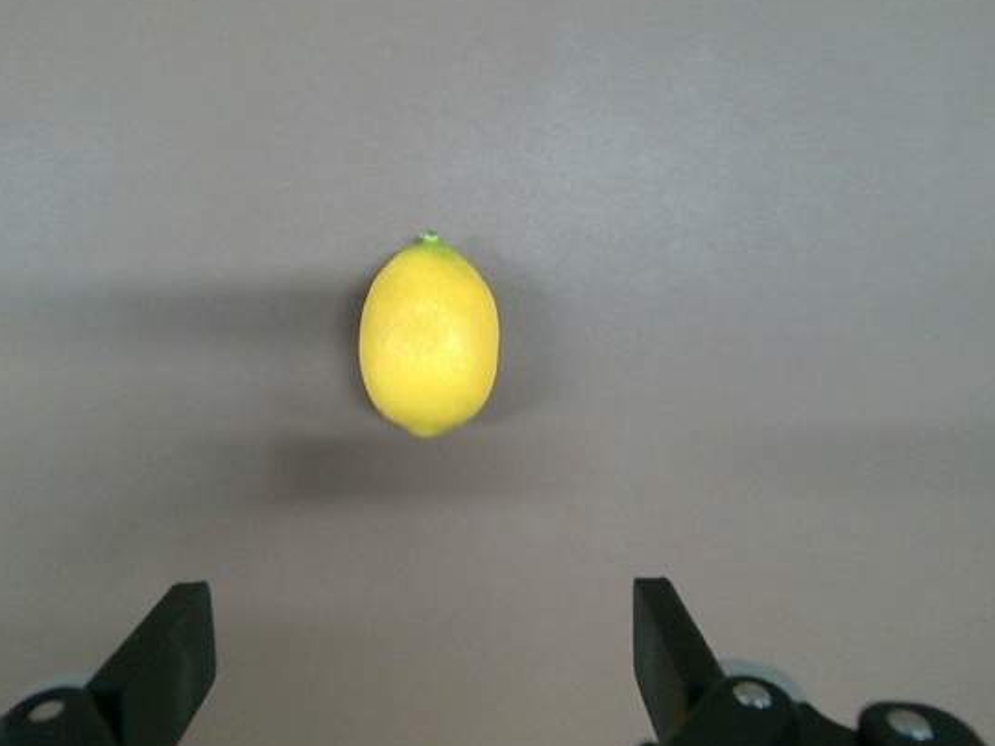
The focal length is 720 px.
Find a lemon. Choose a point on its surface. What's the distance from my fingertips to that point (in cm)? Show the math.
Where the fingertips would meet: pixel (424, 590), depth: about 16.4 cm
Lemon: pixel (427, 318), depth: about 30.4 cm
Ahead = object depth - fingertip depth = 30.4 - 16.4 = 14.0 cm
Right of the fingertips: about -0.8 cm
Down from the fingertips: about -6.5 cm
Total distance = sqrt(ahead^2 + right^2 + down^2) = sqrt(14.0^2 + (-0.8)^2 + (-6.5)^2) = 15.5 cm
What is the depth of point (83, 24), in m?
0.35
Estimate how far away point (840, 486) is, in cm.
37.7
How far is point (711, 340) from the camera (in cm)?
36.8
